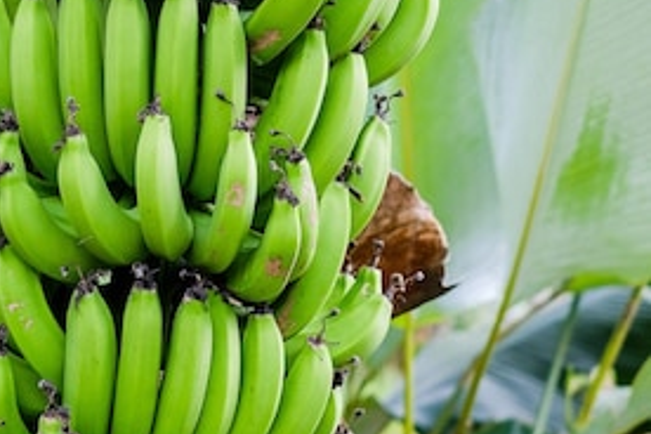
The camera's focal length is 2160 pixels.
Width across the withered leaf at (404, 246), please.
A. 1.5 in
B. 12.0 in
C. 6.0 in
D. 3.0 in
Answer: D. 3.0 in
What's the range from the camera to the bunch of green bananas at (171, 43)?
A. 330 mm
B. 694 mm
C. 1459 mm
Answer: C. 1459 mm
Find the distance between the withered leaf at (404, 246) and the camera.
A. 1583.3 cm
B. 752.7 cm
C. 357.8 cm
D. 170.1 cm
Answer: D. 170.1 cm
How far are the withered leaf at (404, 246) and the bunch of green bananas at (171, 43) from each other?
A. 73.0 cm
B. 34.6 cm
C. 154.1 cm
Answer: B. 34.6 cm
